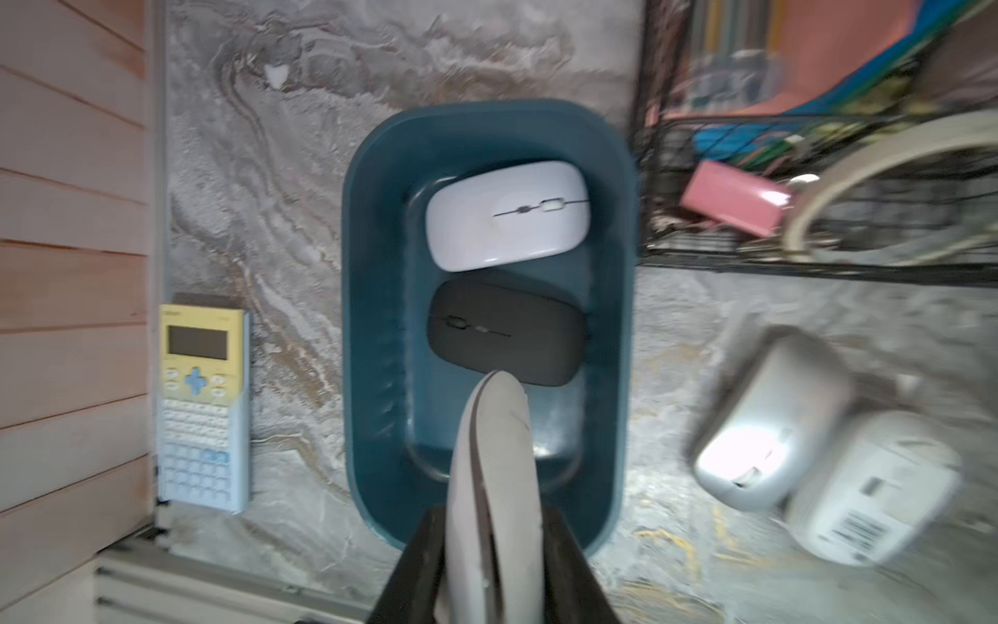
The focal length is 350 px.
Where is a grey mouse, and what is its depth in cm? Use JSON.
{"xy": [771, 432], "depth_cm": 21.3}
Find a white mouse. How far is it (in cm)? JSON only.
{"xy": [507, 215], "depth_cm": 22.4}
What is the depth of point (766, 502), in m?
0.224
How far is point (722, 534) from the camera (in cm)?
24.6
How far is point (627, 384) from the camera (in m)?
0.184
